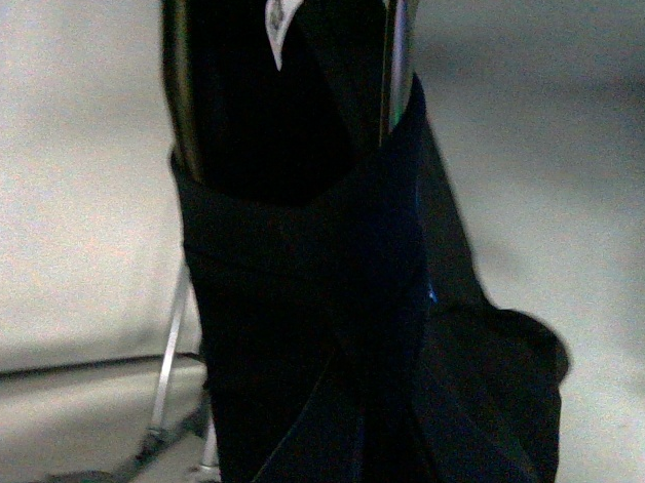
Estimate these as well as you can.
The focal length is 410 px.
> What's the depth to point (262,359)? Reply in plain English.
It's about 11.9 centimeters away.
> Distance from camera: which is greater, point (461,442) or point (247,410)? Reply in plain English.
I'd go with point (247,410).
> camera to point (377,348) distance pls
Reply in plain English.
Approximately 7.3 centimeters.
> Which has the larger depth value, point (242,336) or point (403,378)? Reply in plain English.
Point (242,336).
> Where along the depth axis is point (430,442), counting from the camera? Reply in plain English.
Close to 6.0 centimeters.
